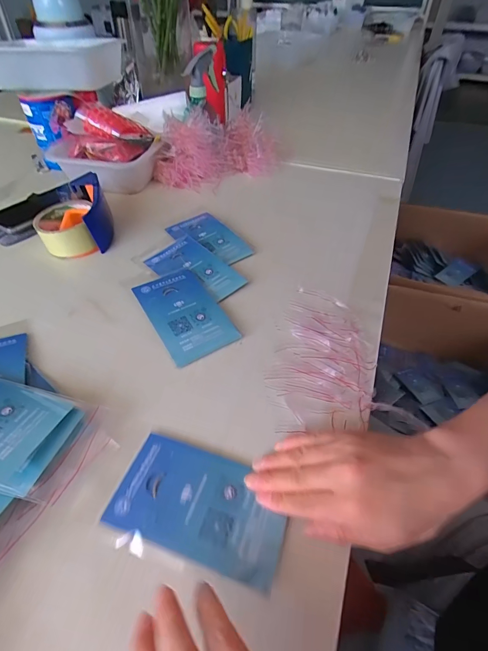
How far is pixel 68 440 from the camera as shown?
0.31m

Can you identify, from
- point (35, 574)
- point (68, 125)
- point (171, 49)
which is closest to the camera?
point (35, 574)

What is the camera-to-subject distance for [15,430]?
0.961ft

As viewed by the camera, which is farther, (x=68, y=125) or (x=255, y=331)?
(x=68, y=125)

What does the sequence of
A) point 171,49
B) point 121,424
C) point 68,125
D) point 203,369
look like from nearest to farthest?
point 121,424, point 203,369, point 68,125, point 171,49

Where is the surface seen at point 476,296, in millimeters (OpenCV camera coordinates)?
(683, -84, 1023)

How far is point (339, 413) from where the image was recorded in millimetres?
335

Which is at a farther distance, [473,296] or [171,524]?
[473,296]

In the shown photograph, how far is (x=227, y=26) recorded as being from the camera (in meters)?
0.88

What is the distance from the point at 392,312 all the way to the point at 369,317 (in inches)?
28.13

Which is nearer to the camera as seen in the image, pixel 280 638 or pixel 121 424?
pixel 280 638

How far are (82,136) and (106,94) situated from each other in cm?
26.6

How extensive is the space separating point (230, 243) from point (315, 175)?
321 mm

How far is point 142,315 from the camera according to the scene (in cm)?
40.7

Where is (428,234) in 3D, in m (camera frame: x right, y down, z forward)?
(0.793, -0.390, 1.496)

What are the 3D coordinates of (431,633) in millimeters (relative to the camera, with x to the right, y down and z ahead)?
(175, 287, 325)

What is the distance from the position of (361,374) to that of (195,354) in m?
0.18

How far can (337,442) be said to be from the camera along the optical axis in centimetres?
26.7

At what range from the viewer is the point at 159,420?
1.079 feet

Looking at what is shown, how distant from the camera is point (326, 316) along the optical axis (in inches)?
16.56

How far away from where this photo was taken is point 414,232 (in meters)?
1.47

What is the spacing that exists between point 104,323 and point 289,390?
22.5cm

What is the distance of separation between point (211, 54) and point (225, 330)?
1.748 feet
